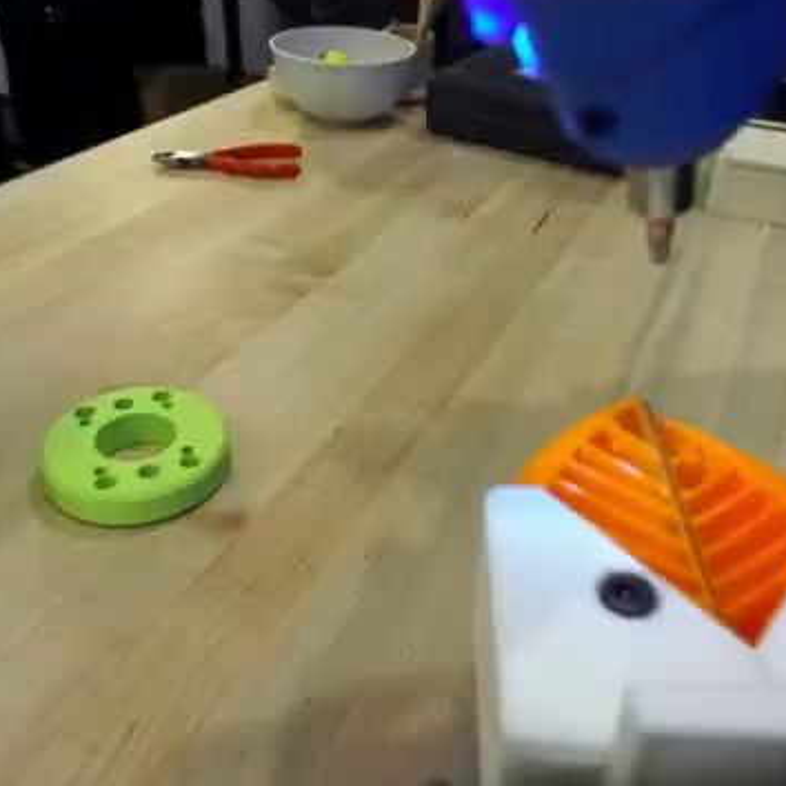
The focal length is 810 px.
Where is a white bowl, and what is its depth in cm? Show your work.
Position in the image: (351, 89)
Endpoints: (274, 74), (414, 74)
Size in the image = 414 - 274 = 140 px
Actual size: about 14.3 cm
Distance from the camera = focal length * actual size / size in the image = 810 * 14.3 / 140 = 82.7 cm
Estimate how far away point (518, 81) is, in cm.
81.8
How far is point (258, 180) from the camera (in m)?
0.721
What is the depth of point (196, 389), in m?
0.466
